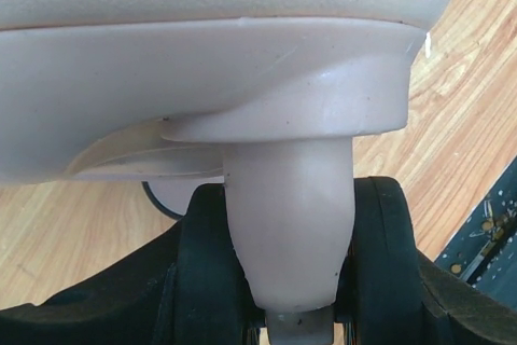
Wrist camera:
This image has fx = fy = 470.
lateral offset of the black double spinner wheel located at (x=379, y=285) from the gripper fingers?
I'd say 1.4 cm to the right.
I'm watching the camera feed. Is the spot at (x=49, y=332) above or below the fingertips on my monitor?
In the camera image, the spot at (x=49, y=332) is below the fingertips.
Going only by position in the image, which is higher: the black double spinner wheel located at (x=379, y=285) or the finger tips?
In the image, the finger tips appear higher than the black double spinner wheel located at (x=379, y=285).
